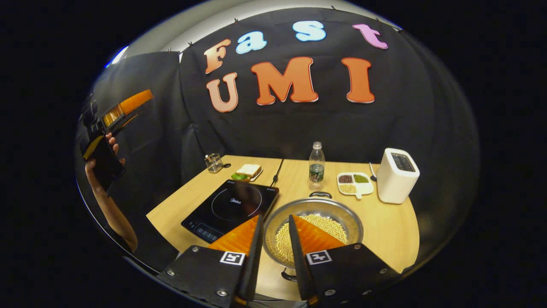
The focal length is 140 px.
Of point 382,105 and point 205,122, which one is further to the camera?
point 205,122

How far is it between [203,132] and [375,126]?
3.914ft

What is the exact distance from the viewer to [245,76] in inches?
26.36

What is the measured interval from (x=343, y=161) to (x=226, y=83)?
92.1 cm

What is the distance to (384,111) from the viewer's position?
1.722ft

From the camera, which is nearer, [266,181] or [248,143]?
[266,181]

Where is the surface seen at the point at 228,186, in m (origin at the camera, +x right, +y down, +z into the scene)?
(-0.188, 0.135, 0.529)

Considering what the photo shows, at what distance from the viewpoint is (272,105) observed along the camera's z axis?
0.73 meters

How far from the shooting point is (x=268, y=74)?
0.63m

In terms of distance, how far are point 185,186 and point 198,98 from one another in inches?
28.21

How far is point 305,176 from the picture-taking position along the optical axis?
2.101 feet

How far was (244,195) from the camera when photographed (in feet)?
1.54

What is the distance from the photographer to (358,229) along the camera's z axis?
0.26m

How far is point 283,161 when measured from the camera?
32.09 inches

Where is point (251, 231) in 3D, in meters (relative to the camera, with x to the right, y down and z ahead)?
(-0.020, 0.075, 0.106)

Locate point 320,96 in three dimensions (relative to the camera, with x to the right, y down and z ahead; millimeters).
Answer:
(243, -365, 631)

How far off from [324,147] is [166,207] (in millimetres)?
916

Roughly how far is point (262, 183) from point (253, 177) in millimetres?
60

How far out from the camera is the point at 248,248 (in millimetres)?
79

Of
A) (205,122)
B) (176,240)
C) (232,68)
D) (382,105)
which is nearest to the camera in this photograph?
(176,240)

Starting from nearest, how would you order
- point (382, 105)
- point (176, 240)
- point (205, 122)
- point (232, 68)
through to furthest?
point (176, 240) < point (382, 105) < point (232, 68) < point (205, 122)

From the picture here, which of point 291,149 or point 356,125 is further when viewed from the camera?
point 291,149

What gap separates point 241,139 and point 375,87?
35.93 inches
